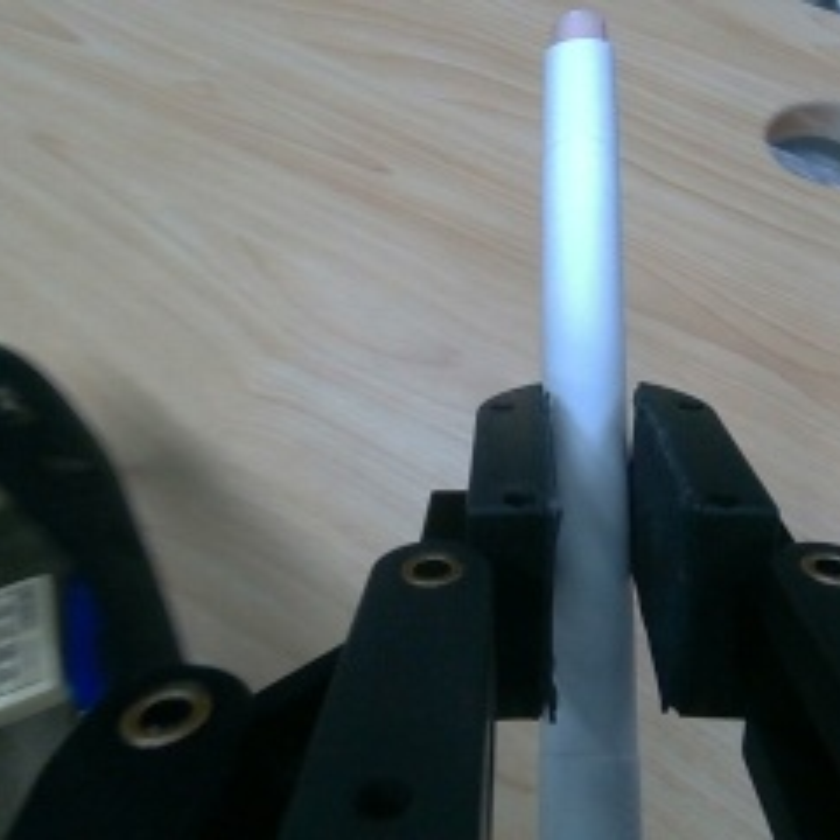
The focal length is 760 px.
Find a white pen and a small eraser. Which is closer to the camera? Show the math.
White pen: at (589, 740), depth ≈ 8.4 cm
Small eraser: at (12, 684), depth ≈ 19.0 cm
Depths: 8.4 < 19.0
Closer to the camera: white pen
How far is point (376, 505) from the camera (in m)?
0.225
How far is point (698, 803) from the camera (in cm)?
18.3
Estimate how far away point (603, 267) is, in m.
0.106
